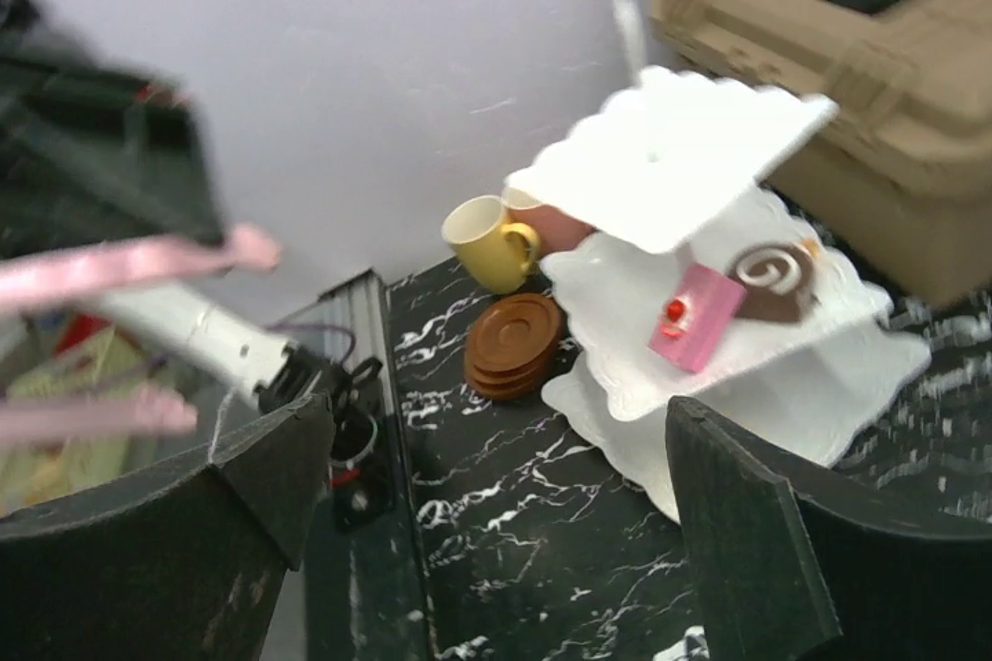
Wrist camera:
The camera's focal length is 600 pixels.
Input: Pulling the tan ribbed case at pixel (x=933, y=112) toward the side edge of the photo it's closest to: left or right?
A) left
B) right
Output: B
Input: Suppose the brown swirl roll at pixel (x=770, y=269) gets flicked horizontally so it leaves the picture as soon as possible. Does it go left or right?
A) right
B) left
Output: A
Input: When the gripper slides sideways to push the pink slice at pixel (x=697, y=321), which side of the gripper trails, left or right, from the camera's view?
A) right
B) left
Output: B
